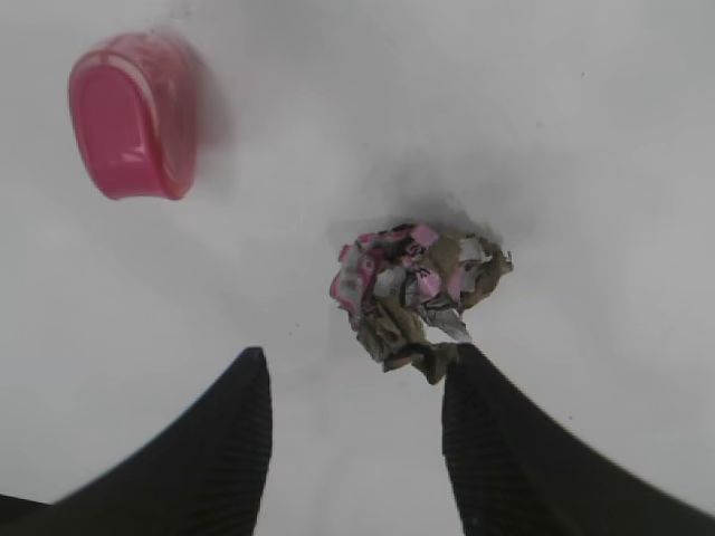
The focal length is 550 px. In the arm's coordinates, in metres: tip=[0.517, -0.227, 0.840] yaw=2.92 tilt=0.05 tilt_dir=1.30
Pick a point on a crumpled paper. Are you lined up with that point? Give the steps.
Crumpled paper: at (416, 292)
Spot straight below the gripper: (352, 288)
Offset right in the picture ≈ 0.019 m
Offset up in the picture ≈ -0.005 m
Picture right, in the arm's axes = (cos(yaw), sin(yaw)) = (cos(2.92), sin(2.92)) = (-0.976, 0.220)
Picture up, in the arm's axes = (-sin(yaw), cos(yaw)) = (-0.220, -0.976)
Move = offset right × picture right + offset up × picture up = 0.019 × (-0.976, 0.220) + (-0.005) × (-0.220, -0.976) = (-0.017, 0.009) m
Goal = tip + move = (0.517, -0.227) + (-0.017, 0.009) = (0.500, -0.218) m
Distance to move = √((-0.017)² + 0.009²) = 0.019 m
Lined up (within 0.02 m)? 0.019 < 0.02, so yes
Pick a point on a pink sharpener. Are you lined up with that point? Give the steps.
Pink sharpener: at (136, 115)
Spot straight below the gripper: (352, 288)
Offset right in the picture ≈ -0.047 m
Offset up in the picture ≈ 0.049 m
Picture right, in the arm's axes = (cos(yaw), sin(yaw)) = (cos(2.92), sin(2.92)) = (-0.976, 0.220)
Picture up, in the arm's axes = (-sin(yaw), cos(yaw)) = (-0.220, -0.976)
Move = offset right × picture right + offset up × picture up = -0.047 × (-0.976, 0.220) + 0.049 × (-0.220, -0.976) = (0.035, -0.058) m
Goal = tip + move = (0.517, -0.227) + (0.035, -0.058) = (0.552, -0.285) m
Distance to move = √(0.035² + (-0.058)²) = 0.068 m
Lined up (within 0.02 m)? 0.068 ≥ 0.02, so no
